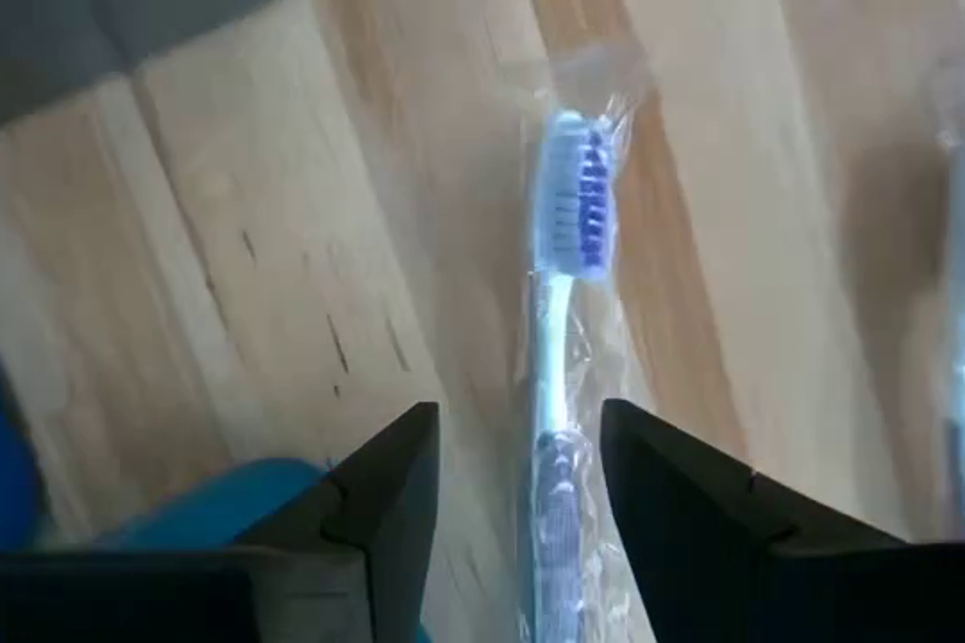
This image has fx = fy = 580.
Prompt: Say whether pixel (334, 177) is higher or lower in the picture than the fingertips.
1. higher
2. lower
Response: 1. higher

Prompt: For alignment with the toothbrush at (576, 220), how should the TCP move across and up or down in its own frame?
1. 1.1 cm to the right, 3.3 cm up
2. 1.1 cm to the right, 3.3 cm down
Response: 1. 1.1 cm to the right, 3.3 cm up

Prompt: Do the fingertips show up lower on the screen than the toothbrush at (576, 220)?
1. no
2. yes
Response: 2. yes

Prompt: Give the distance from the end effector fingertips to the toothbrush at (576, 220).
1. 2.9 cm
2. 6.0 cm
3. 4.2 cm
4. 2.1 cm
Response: 3. 4.2 cm

